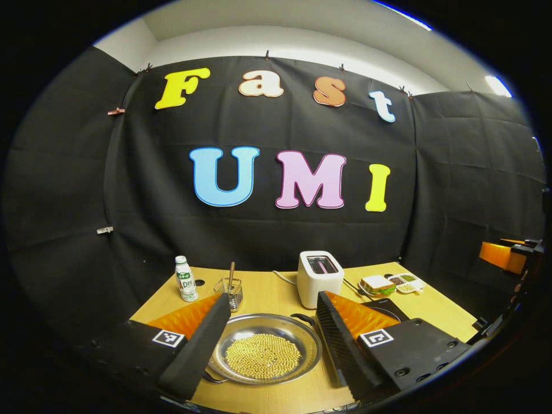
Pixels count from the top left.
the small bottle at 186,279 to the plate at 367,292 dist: 64.5 cm
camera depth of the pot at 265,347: 35.2 cm
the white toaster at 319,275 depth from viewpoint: 51.4 cm
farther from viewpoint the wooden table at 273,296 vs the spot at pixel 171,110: the spot at pixel 171,110
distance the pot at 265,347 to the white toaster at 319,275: 29.3 cm
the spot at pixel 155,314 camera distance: 41.4 cm
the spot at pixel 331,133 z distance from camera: 87.4 cm
